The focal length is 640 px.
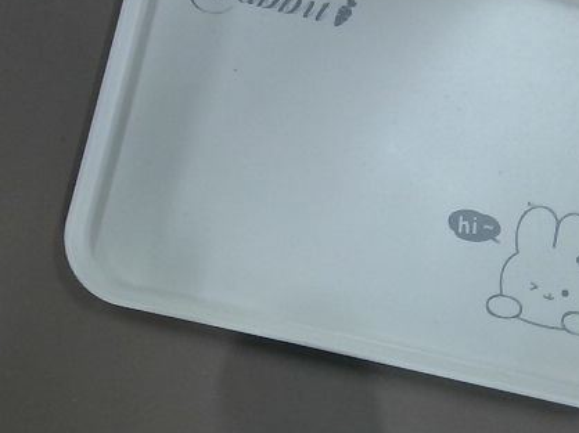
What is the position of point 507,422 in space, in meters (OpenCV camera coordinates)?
(0.112, 0.106, 0.335)

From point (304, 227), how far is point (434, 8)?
0.140 m

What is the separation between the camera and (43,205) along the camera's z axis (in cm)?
31.6

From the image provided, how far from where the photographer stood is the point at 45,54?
327 millimetres

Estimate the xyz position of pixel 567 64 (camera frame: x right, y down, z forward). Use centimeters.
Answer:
(15.1, -8.3, 36.8)

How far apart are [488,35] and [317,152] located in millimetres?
116

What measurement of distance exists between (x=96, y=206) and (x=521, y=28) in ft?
0.814

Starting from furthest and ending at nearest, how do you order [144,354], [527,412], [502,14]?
[502,14], [527,412], [144,354]

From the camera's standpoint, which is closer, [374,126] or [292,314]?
[292,314]

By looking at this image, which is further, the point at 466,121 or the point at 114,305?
the point at 466,121

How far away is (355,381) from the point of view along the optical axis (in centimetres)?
32.7

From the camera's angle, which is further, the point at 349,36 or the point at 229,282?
the point at 349,36

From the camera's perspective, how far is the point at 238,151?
334 mm

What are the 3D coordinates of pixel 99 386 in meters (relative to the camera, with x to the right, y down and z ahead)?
(-0.093, 0.084, 0.308)

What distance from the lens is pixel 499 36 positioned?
1.196 feet

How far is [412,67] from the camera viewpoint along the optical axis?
35.5 centimetres

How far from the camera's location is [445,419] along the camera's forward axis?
330 millimetres

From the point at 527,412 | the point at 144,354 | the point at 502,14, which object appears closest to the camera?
the point at 144,354

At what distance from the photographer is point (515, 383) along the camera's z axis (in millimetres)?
332

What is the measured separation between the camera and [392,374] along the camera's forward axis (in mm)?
330

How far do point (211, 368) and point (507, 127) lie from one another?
20.3cm

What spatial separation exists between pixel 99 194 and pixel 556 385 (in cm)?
25.3

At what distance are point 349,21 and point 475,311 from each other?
167 millimetres
